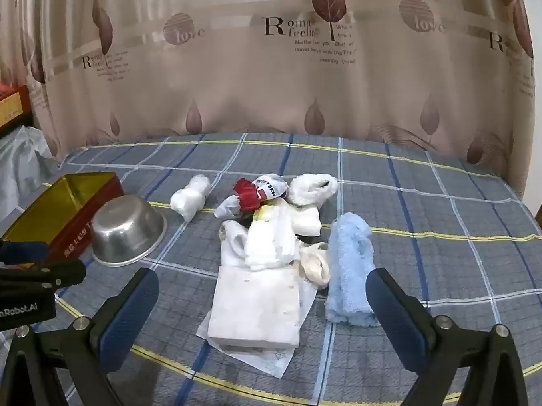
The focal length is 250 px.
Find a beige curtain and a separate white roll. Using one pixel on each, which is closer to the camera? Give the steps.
Beige curtain: at (264, 48), depth ≈ 43.7 cm
Separate white roll: at (190, 197), depth ≈ 33.2 cm
Compare the depths: 33.2 < 43.7
Closer: separate white roll
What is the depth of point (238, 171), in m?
0.443
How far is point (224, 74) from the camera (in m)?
0.486
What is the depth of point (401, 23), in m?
0.336
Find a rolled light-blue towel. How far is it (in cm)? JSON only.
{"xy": [350, 267], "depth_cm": 20.2}
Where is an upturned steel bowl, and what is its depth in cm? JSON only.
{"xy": [128, 231], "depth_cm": 27.8}
